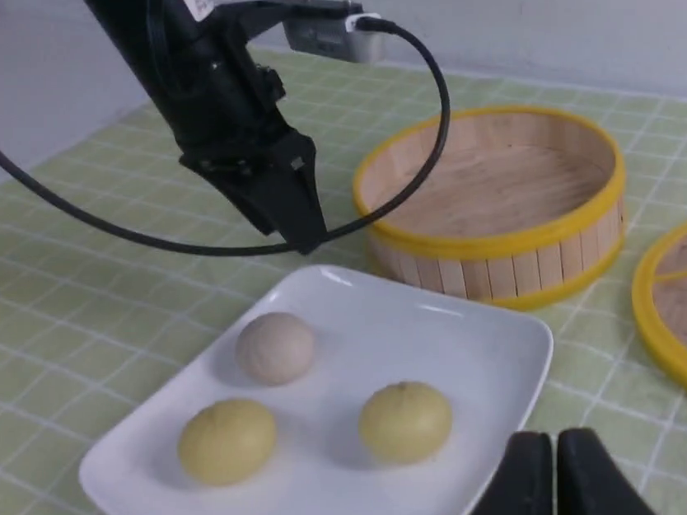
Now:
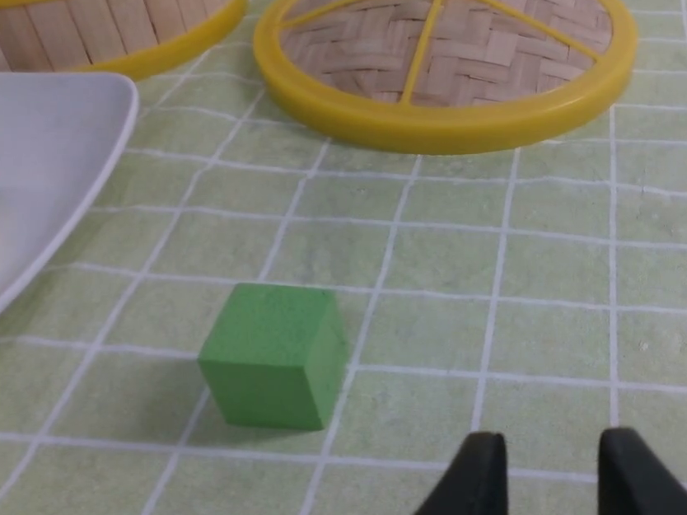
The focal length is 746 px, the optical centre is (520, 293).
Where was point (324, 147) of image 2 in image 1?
[678, 400]
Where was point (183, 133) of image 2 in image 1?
[575, 368]
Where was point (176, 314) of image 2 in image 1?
out of view
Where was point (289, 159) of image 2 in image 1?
[651, 408]
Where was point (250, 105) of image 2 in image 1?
[623, 345]
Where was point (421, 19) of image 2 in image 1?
out of view
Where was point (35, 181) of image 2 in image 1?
[477, 399]
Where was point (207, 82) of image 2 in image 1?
[593, 319]
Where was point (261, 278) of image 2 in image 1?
out of view
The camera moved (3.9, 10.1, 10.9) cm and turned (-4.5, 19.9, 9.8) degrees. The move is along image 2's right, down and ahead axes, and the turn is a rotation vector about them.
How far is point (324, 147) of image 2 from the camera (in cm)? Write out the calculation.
Match in image 1: (678, 400)
Lens distortion: small
Corrected for the turn = (678, 400) rotated by (4.5, -19.9, -9.8) degrees = (427, 334)
Shift in y = 334 - 147 = 187 px
Pixels from centre = 334 - 293 = 41 px
Depth = (focal length × move down - pixels from centre × move ahead) / shift = (746 × 10.1 - 41 × 10.9) / 187 = (7534.6 - 446.9) / 187 = 7087.7 / 187 = 37.9 cm
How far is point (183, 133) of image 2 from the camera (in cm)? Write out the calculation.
Match in image 1: (575, 368)
Lens distortion: small
Corrected for the turn = (575, 368) rotated by (4.5, -19.9, -9.8) degrees = (320, 322)
Shift in y = 322 - 133 = 189 px
Pixels from centre = 322 - 293 = 29 px
Depth = (focal length × move down - pixels from centre × move ahead) / shift = (746 × 10.1 - 29 × 10.9) / 189 = (7534.6 - 316.1) / 189 = 7218.5 / 189 = 38.2 cm
